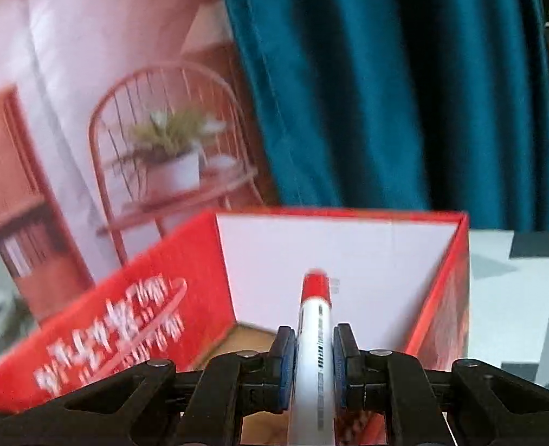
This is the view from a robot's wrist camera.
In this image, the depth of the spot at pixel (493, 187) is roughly 49.2 cm.
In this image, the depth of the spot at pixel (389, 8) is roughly 42.5 cm.
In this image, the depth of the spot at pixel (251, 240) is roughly 35.6 cm.
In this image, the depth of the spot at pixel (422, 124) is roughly 49.7 cm.
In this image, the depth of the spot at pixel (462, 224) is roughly 23.2 cm.
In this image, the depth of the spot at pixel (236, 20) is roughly 47.8 cm.
